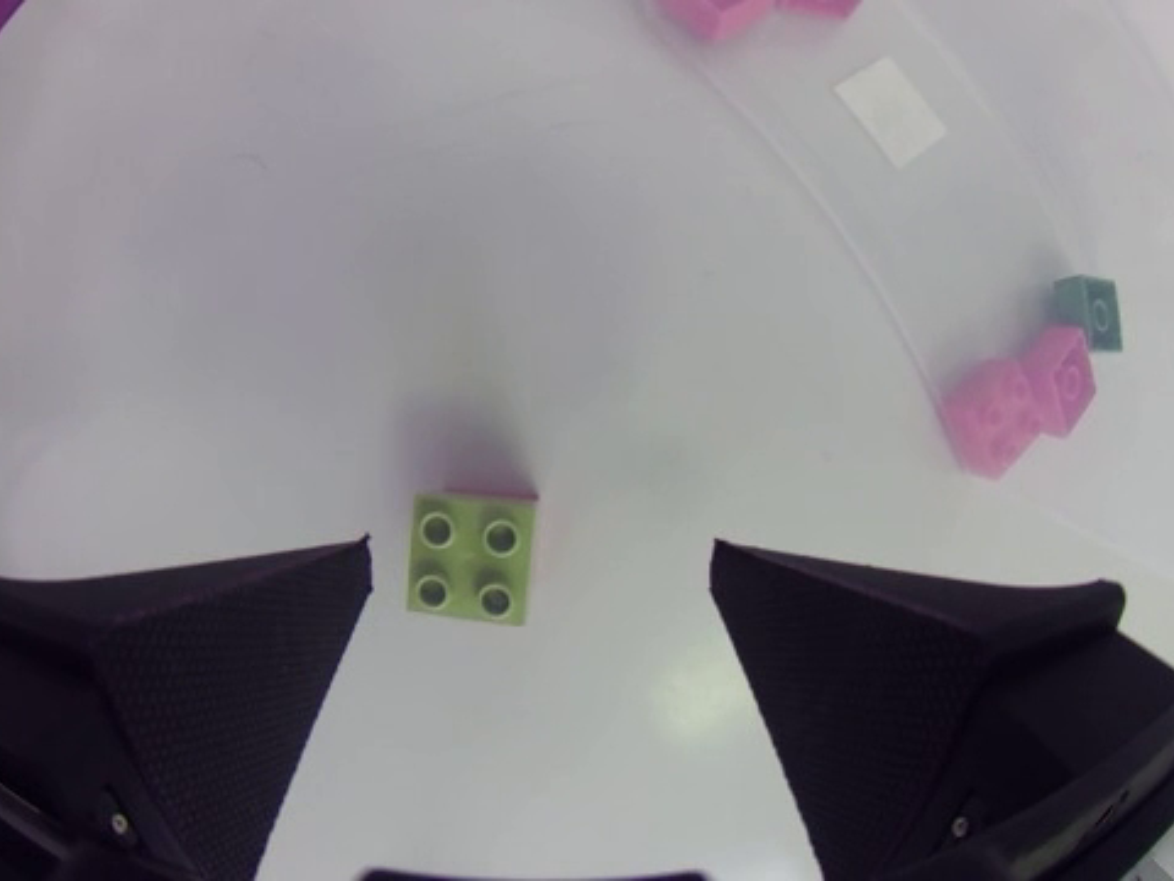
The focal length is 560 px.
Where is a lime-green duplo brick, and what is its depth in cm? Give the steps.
Position in the image: (468, 573)
Endpoints: (412, 553), (529, 563)
Size in pixels = √((529 − 412)² + (563 − 553)²) = 117 px
True size ≈ 3.1 cm
Depth = focal length × true size ÷ size in pixels = 560 × 3.1 ÷ 117 = 14.8 cm
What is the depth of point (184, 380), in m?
0.180
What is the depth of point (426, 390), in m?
0.176
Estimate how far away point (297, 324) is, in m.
0.177
